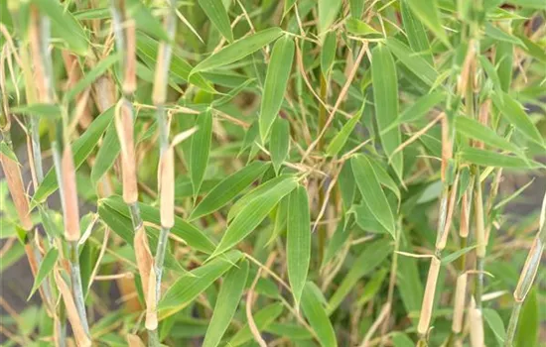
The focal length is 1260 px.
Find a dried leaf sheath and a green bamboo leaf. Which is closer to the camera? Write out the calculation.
Dried leaf sheath: pixel (127, 151), depth ≈ 82.4 cm
Green bamboo leaf: pixel (386, 103), depth ≈ 91.8 cm
Compare the depths: 82.4 < 91.8
Closer to the camera: dried leaf sheath
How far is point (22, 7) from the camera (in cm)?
74.1
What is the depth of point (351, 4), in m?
0.945
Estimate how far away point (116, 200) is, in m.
0.979
